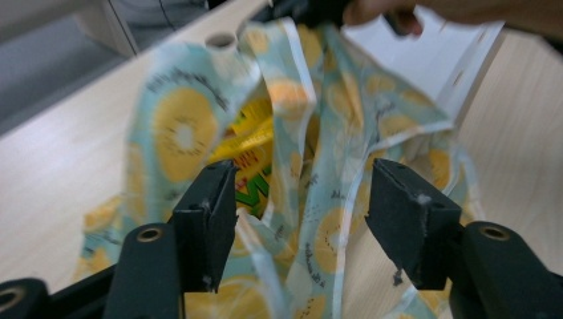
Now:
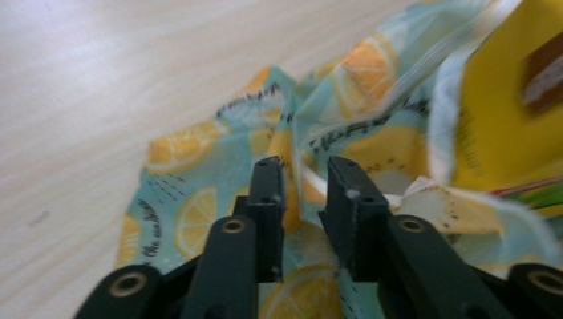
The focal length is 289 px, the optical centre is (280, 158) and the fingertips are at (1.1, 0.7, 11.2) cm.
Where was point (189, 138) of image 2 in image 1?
[105, 209]
